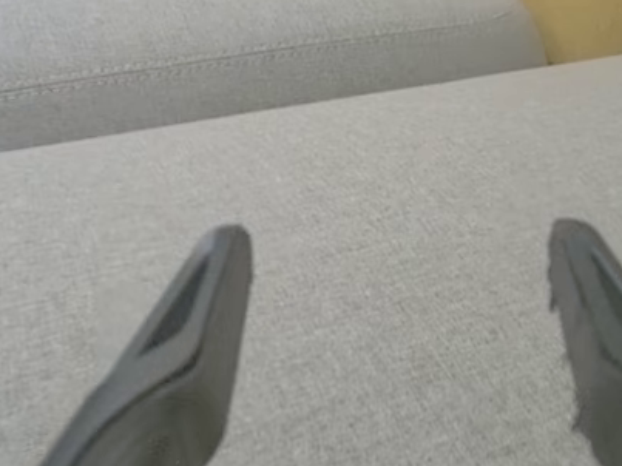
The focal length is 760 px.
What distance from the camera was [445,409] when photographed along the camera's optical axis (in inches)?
7.98

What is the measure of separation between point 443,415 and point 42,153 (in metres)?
0.22

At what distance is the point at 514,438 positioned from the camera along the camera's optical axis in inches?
7.67

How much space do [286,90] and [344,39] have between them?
0.196 ft

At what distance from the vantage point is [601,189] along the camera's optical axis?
11.36 inches

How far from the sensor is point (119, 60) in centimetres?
49.3

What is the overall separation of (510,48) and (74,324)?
47.0 centimetres

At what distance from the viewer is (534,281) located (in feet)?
0.80

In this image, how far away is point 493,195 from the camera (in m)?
0.29

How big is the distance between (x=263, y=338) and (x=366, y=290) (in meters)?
0.04

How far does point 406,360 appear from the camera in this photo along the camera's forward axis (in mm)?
218

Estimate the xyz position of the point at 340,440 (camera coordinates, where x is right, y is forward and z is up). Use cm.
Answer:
(0.8, 19.7, -5.3)

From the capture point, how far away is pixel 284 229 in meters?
0.27

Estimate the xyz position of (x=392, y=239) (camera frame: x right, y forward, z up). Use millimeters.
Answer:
(29, 265, -2)

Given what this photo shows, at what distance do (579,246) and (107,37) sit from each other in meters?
0.46

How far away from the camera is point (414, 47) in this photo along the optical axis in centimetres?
55.8

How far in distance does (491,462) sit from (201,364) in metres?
0.13

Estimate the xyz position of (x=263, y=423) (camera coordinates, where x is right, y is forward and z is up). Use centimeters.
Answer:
(-1.2, 20.2, -5.0)
